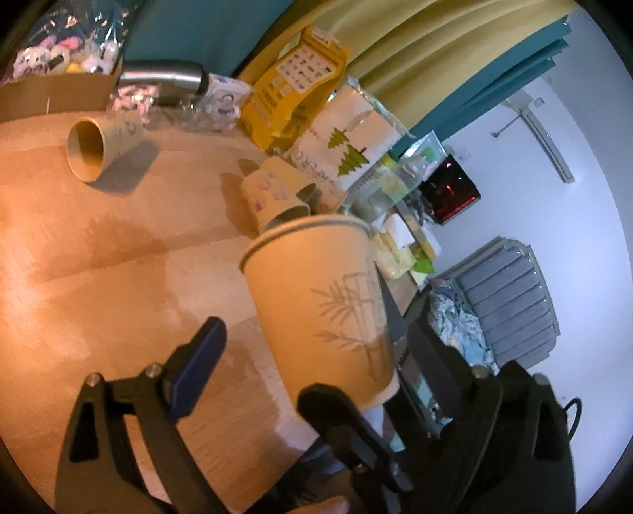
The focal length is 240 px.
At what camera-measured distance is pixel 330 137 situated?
1.315ft

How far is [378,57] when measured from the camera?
474 mm

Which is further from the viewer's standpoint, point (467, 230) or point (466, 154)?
point (467, 230)

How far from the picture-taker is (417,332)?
0.333 ft

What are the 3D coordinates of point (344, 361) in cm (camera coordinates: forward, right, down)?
(8.7, 1.1, 4.0)

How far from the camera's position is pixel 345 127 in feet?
1.27

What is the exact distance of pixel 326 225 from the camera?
98 mm

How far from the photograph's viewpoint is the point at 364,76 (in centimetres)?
56.1

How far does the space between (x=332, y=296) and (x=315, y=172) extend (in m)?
0.38

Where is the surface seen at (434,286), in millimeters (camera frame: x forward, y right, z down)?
(1902, 1031, 258)

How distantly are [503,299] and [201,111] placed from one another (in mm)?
2563

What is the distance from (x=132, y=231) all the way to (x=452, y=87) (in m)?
1.08

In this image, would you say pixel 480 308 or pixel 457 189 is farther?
pixel 480 308

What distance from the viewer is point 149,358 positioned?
0.15 meters

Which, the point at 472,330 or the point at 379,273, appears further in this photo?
the point at 472,330

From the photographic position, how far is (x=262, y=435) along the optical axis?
0.18 m

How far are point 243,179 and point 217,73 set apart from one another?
25.9 centimetres

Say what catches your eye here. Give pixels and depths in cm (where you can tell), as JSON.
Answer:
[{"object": "tan paper cup", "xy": [317, 301], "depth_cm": 9.2}, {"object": "wooden table", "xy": [99, 257]}]
